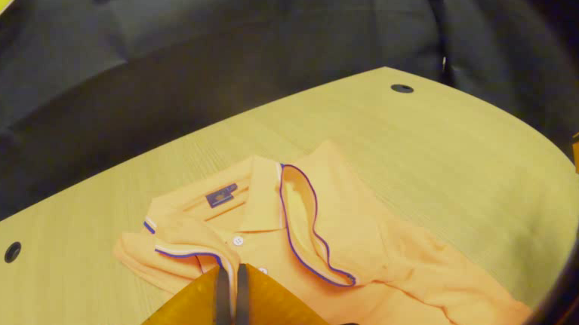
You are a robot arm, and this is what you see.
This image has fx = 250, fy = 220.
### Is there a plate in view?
No, there is no plate in view.

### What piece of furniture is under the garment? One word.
Table

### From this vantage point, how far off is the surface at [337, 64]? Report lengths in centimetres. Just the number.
48.0

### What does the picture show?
A light orange polo shirt with striped trim lies loosely on a pale wooden table, with dark fabric behind it.

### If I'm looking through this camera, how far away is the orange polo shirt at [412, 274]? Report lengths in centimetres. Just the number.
17.0

